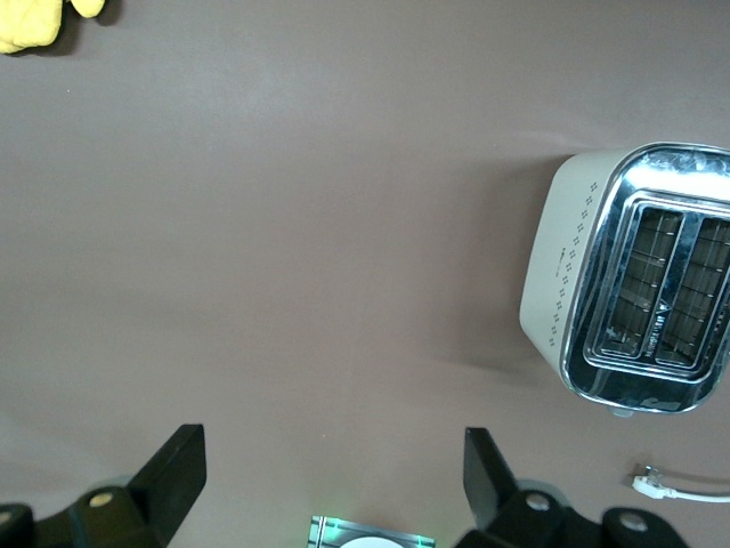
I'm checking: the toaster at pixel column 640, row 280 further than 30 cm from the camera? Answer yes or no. yes
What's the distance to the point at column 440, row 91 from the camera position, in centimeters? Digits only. 54.2
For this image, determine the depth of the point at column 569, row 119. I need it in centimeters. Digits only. 53.9
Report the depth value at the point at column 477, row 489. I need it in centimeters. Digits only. 12.9
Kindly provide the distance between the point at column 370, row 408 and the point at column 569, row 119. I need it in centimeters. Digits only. 46.7
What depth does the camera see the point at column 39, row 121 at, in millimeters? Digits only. 584
